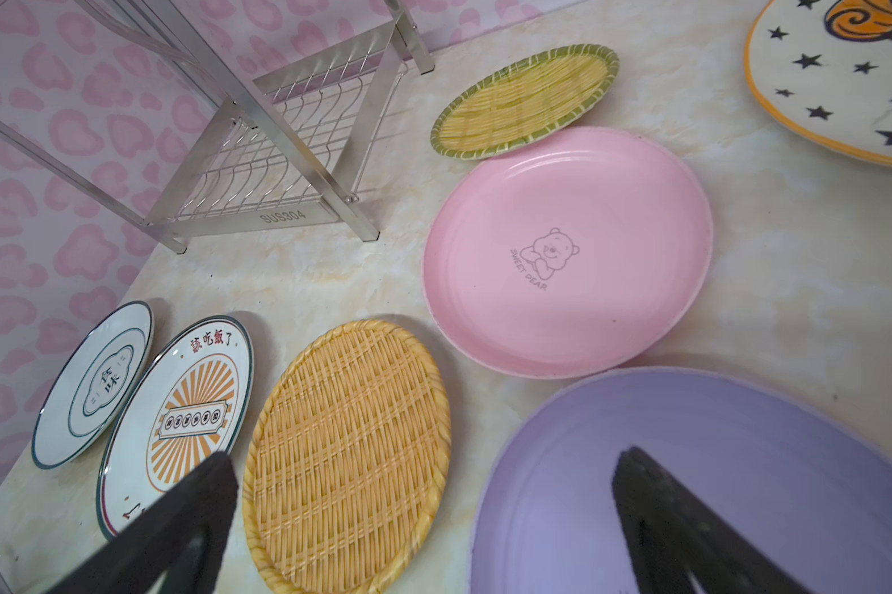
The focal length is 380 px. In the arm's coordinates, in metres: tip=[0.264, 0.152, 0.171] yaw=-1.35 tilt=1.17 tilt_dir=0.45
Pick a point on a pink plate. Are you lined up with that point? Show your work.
Pink plate: at (571, 237)
Where the gripper would land, going straight down: (563, 526)
Offset right in the picture ≈ 0.044 m
Offset up in the picture ≈ 0.173 m
Picture right, in the arm's axes = (cos(yaw), sin(yaw)) = (cos(-1.35), sin(-1.35)) = (0.219, -0.976)
Picture up, in the arm's axes = (-sin(yaw), cos(yaw)) = (0.976, 0.219)
Move = offset right × picture right + offset up × picture up = 0.044 × (0.219, -0.976) + 0.173 × (0.976, 0.219) = (0.178, -0.005) m
Goal = tip + move = (0.264, 0.152) + (0.178, -0.005) = (0.442, 0.147) m
Distance to move = √(0.178² + (-0.005)²) = 0.178 m
Lined up (within 0.02 m)? 0.178 ≥ 0.02, so no
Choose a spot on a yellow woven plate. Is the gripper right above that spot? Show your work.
Yellow woven plate: at (348, 450)
Where the gripper would land, going straight down: (563, 526)
Offset right in the picture ≈ -0.146 m
Offset up in the picture ≈ 0.047 m
Picture right, in the arm's axes = (cos(yaw), sin(yaw)) = (cos(-1.35), sin(-1.35)) = (0.219, -0.976)
Picture up, in the arm's axes = (-sin(yaw), cos(yaw)) = (0.976, 0.219)
Move = offset right × picture right + offset up × picture up = -0.146 × (0.219, -0.976) + 0.047 × (0.976, 0.219) = (0.014, 0.153) m
Goal = tip + move = (0.264, 0.152) + (0.014, 0.153) = (0.278, 0.305) m
Distance to move = √(0.014² + 0.153²) = 0.154 m
Lined up (within 0.02 m)? 0.154 ≥ 0.02, so no
